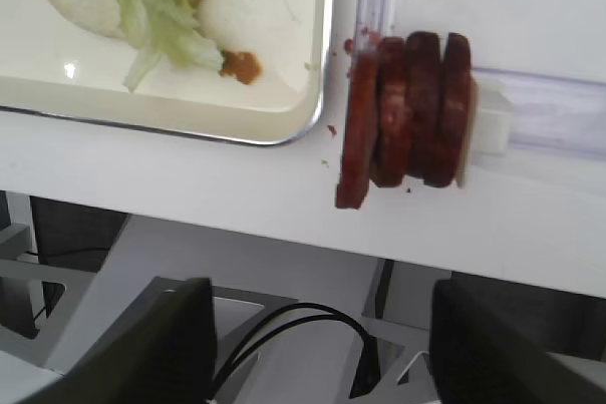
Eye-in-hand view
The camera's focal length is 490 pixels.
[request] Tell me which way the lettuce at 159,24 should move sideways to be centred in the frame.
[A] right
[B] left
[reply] [A]
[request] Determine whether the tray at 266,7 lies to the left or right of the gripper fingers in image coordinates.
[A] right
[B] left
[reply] [B]
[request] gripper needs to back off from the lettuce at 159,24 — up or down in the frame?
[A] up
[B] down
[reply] [B]
